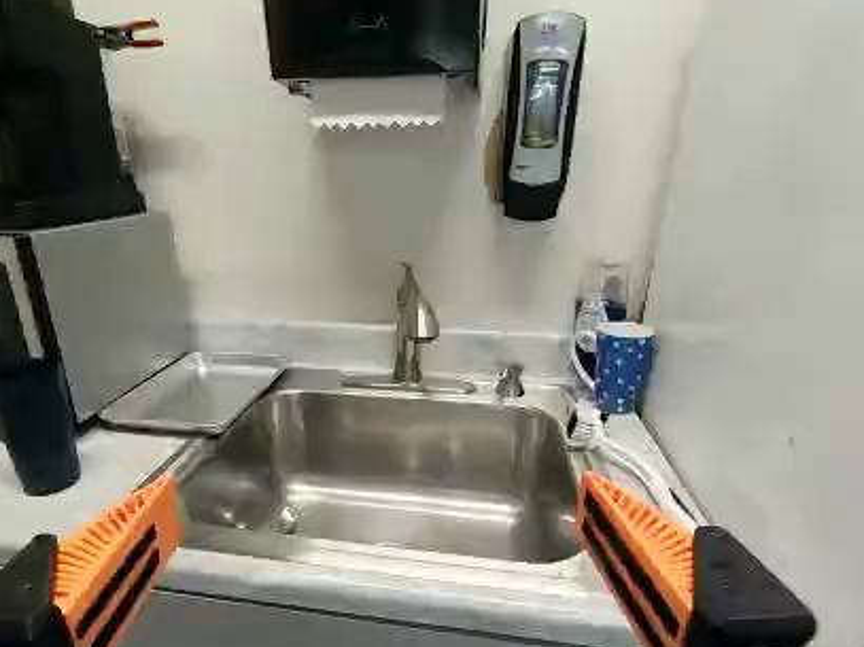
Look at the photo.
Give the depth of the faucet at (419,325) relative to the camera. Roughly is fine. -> Somewhere near 94 cm.
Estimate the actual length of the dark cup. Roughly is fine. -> Maybe 17 cm.
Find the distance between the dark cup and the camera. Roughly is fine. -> It's roughly 62 cm from the lens.
